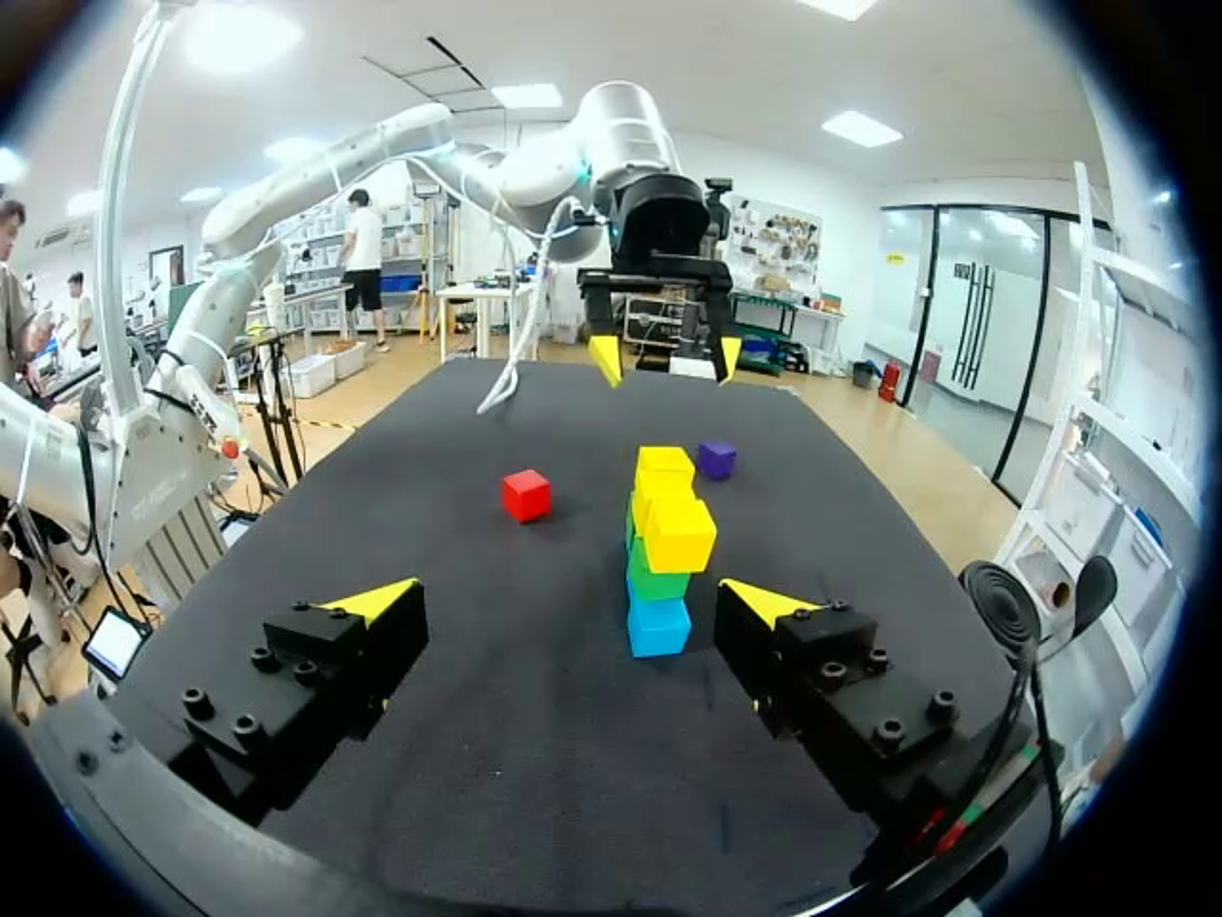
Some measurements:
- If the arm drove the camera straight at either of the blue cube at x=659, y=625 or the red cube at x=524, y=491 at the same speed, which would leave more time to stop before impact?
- The red cube
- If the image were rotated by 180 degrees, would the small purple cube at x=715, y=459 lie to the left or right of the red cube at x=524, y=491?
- Left
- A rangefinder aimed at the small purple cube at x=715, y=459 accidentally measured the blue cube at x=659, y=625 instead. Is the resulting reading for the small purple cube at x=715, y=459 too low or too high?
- Too low
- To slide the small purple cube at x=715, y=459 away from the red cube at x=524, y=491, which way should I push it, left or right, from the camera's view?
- Right
